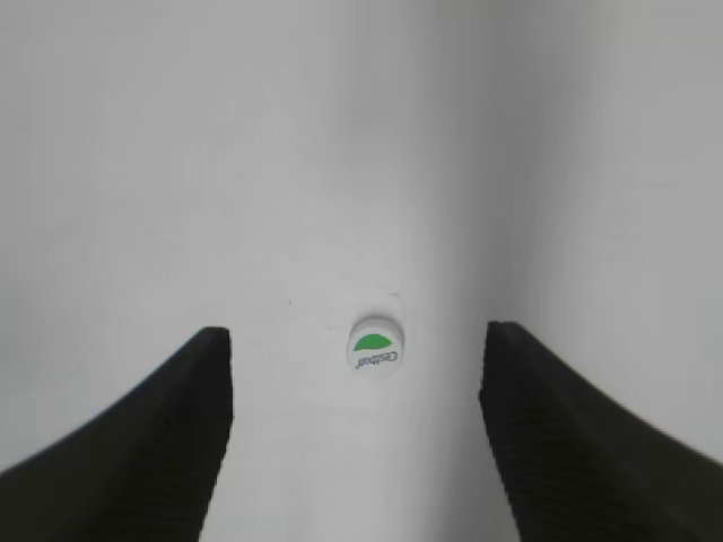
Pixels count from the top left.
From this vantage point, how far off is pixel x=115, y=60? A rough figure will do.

0.30 m

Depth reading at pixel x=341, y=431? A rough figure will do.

0.32 m

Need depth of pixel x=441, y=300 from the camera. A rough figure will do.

0.31 m

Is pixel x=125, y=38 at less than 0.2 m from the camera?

nope

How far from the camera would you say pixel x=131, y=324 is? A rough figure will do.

0.32 m

